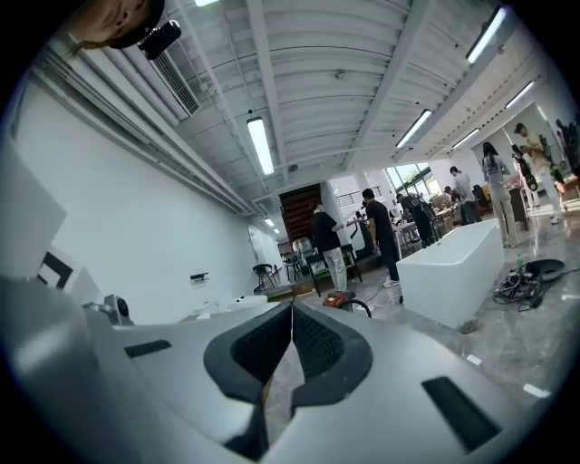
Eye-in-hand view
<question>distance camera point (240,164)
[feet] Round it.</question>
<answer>8</answer>
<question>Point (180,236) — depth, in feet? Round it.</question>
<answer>5</answer>
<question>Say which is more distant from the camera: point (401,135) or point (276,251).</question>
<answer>point (276,251)</answer>
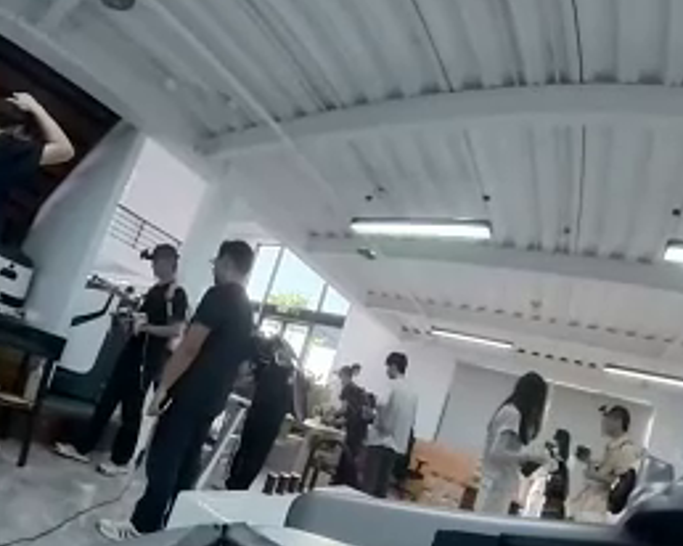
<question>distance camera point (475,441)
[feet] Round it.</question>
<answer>18</answer>
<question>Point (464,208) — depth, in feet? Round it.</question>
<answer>12</answer>
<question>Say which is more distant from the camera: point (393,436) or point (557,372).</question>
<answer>point (557,372)</answer>
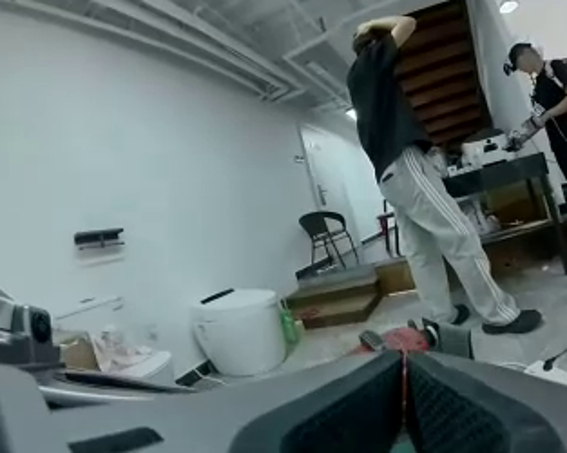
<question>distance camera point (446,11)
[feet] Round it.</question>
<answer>7</answer>
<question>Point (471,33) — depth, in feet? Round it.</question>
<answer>7</answer>
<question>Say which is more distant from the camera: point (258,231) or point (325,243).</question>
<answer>point (325,243)</answer>
